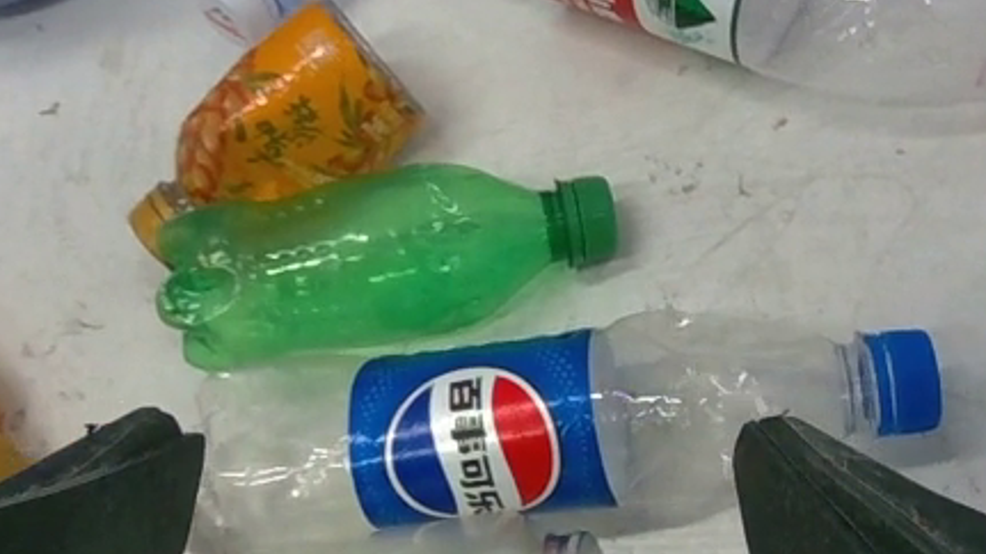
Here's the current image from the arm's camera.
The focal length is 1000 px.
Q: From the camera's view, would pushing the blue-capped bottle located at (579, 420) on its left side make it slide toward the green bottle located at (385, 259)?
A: No.
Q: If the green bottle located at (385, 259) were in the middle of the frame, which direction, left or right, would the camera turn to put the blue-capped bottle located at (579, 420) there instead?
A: Right.
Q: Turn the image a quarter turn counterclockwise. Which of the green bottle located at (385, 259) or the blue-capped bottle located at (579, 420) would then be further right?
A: The blue-capped bottle.
